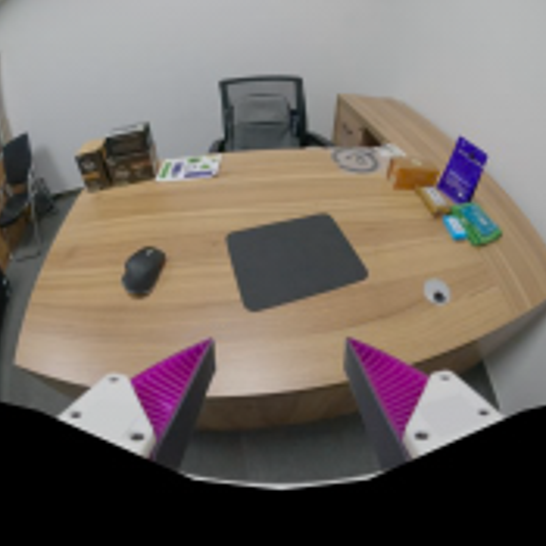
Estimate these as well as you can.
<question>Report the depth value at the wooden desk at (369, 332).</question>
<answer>0.459 meters or so.</answer>
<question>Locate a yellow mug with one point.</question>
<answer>This photo doesn't show any yellow mug.</answer>
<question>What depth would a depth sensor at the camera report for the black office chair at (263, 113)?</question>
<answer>It's roughly 1.100 meters from the lens.</answer>
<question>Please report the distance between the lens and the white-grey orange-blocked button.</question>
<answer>I can't tell, because I don't see any white-grey orange-blocked button.</answer>
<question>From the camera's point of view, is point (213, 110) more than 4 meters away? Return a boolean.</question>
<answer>false</answer>
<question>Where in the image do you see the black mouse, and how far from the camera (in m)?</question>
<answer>(145, 269), 0.489 meters</answer>
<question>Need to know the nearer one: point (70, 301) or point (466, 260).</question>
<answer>Point (70, 301), it seems.</answer>
